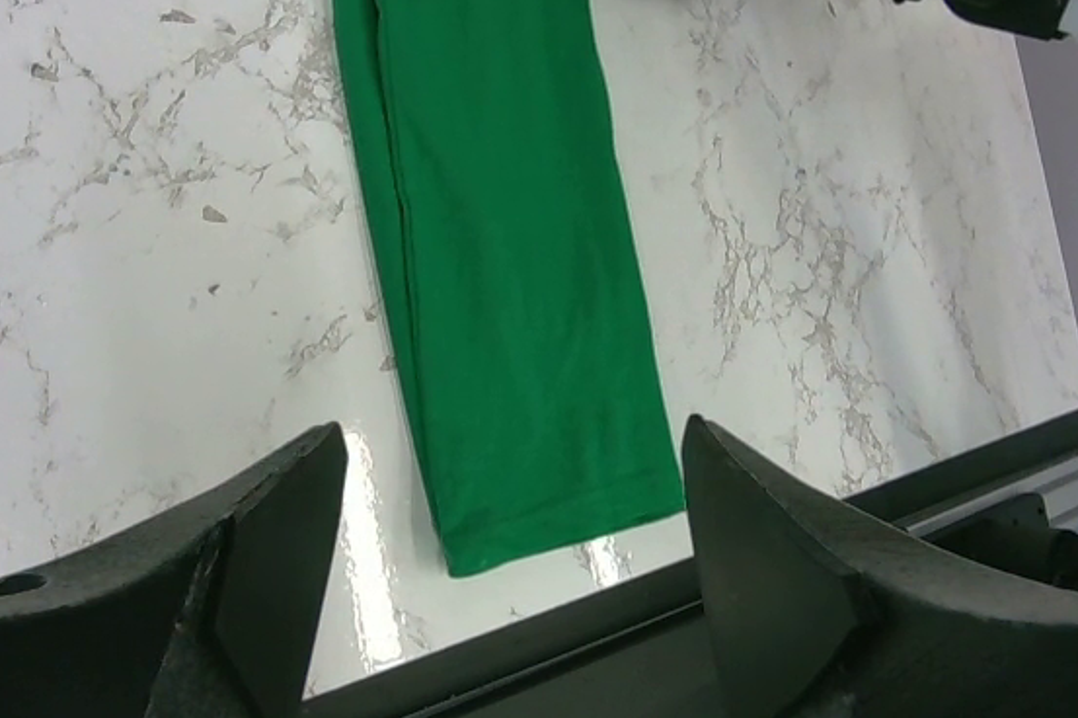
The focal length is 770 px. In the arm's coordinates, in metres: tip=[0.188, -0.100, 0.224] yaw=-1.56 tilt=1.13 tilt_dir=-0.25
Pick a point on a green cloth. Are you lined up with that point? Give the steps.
Green cloth: at (478, 110)
Going straight down, the gripper lands at: (274, 465)
Offset right in the image ≈ 0.091 m
Offset up in the image ≈ 0.185 m
Image right, in the arm's axes = (cos(yaw), sin(yaw)) = (cos(-1.56), sin(-1.56)) = (0.011, -1.000)
Image up, in the arm's axes = (-sin(yaw), cos(yaw)) = (1.000, 0.011)
Move = offset right × image right + offset up × image up = 0.091 × (0.011, -1.000) + 0.185 × (1.000, 0.011) = (0.186, -0.089) m
Target = tip + move = (0.188, -0.100) + (0.186, -0.089) = (0.374, -0.189) m
Distance to move = √(0.186² + (-0.089)²) = 0.206 m
Lined up (within 0.02 m)? 0.206 ≥ 0.02, so no
